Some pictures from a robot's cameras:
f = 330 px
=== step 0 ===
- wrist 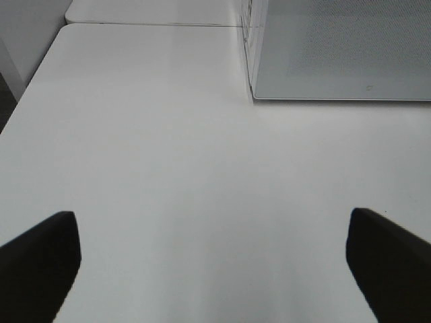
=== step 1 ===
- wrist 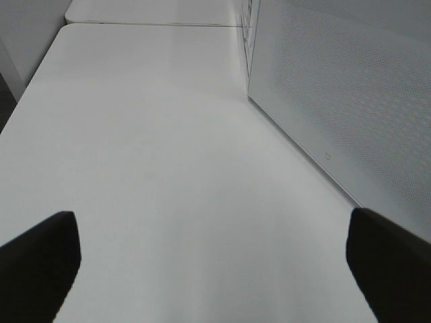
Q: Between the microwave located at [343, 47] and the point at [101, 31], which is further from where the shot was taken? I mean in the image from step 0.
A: The point at [101, 31].
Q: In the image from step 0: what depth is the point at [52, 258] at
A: 10.2 centimeters.
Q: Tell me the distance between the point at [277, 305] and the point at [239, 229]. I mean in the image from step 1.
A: 8.8 centimeters.
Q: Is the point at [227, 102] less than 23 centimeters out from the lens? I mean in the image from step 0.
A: Nope.
